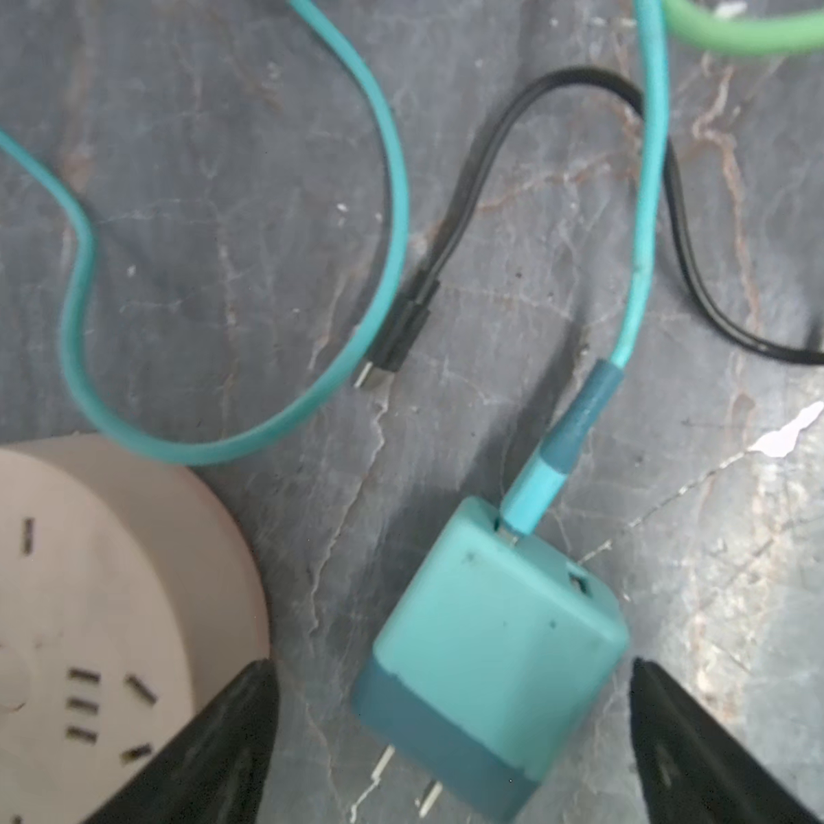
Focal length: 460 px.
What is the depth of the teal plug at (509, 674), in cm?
8.4
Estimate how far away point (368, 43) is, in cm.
11.1
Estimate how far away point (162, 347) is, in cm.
12.5
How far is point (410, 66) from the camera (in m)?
0.11
